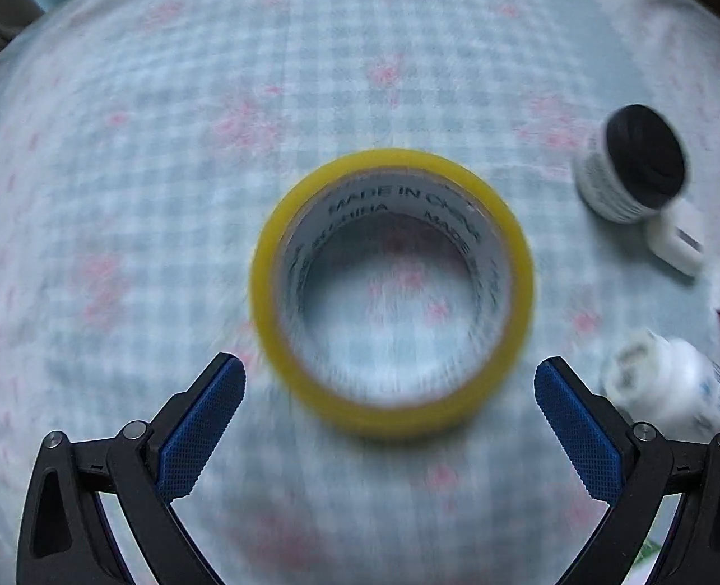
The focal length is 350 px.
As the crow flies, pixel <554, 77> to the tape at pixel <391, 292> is 6.7in.
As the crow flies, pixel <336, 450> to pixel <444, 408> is 1.9in.
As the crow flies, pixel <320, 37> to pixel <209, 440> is 8.1in.
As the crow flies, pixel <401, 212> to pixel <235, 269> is 3.0in.
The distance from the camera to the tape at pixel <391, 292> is 5.5in.
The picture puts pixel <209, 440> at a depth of 3.5in.
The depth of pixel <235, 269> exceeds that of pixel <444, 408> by 1.2in.
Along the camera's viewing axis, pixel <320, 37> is 6.3in out.
